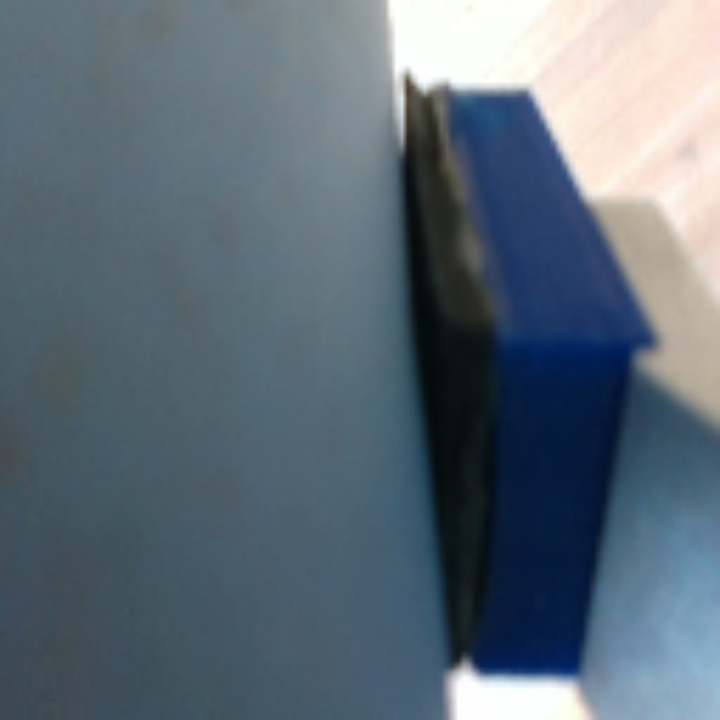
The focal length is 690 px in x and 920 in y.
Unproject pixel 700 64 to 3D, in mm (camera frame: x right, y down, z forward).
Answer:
(109, -70, 225)

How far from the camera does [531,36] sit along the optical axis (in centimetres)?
21.8

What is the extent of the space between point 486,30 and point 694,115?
0.246ft

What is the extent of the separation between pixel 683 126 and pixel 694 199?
0.074 ft

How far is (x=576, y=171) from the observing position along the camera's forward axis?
0.786 feet

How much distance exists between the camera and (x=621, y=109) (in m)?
0.230

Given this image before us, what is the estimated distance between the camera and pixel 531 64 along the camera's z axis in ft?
0.728

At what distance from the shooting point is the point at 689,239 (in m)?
0.253

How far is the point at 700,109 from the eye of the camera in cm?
23.2

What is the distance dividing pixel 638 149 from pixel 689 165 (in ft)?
0.064

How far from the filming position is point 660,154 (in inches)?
9.37

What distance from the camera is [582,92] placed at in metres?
0.227

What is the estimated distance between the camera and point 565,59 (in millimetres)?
222

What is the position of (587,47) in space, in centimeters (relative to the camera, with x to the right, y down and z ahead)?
(7.1, -7.3, 22.1)

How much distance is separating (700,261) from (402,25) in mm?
130

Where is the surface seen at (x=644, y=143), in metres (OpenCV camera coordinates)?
(0.095, -0.054, 0.236)
